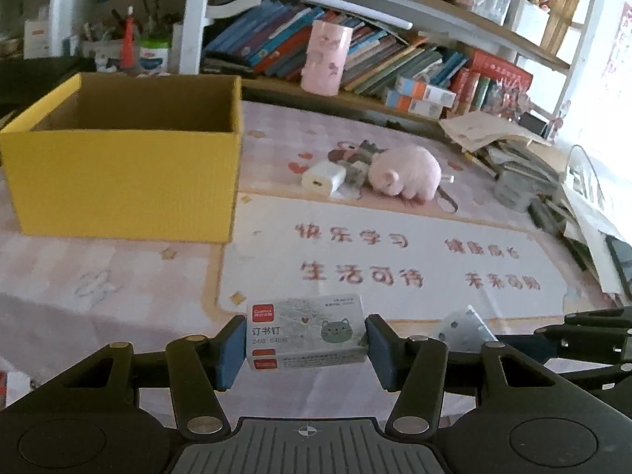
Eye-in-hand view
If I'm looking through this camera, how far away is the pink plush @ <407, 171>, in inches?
18.2in

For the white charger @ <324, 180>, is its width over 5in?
nope

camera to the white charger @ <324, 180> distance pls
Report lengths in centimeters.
45.0cm

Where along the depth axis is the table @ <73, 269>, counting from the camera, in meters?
0.271m

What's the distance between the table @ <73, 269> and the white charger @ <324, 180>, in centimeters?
31.5cm

